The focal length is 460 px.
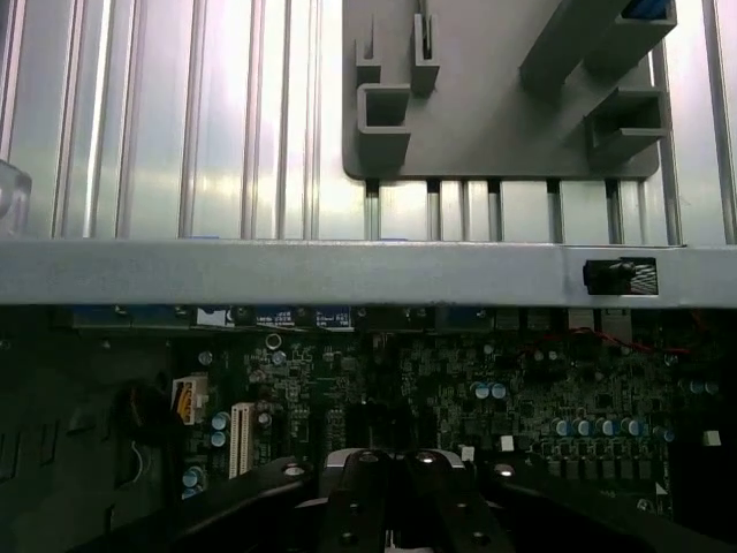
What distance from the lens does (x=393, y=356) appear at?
0.260 m

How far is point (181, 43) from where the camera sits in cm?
30.1

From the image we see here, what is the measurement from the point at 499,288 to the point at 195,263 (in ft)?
0.252

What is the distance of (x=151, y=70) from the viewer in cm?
29.8

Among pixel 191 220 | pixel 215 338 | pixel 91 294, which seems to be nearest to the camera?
pixel 91 294

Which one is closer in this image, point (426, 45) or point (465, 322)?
point (465, 322)

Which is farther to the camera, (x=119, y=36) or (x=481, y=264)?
(x=119, y=36)

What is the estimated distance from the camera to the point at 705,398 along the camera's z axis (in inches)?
10.24

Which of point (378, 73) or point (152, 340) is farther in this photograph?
point (378, 73)

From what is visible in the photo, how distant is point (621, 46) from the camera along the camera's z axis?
0.929 feet

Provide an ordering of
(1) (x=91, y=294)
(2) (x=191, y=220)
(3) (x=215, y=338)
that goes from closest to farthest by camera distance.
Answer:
(1) (x=91, y=294) → (3) (x=215, y=338) → (2) (x=191, y=220)

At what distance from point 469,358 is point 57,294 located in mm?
206

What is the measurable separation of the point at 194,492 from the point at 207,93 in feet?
0.799

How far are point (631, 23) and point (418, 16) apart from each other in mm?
126

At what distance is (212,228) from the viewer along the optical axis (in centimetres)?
28.5

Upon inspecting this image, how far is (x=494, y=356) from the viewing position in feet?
0.852

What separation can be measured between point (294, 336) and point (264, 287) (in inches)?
5.95

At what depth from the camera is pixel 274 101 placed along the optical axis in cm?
29.8

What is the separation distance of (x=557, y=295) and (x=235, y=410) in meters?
0.189

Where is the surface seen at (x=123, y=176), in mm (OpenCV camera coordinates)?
(-156, -67, 288)

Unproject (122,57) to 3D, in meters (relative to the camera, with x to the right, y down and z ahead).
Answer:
(-0.163, -0.149, 0.298)

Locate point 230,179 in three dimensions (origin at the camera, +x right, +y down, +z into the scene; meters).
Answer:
(-0.088, -0.066, 0.290)

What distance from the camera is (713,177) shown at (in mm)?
302
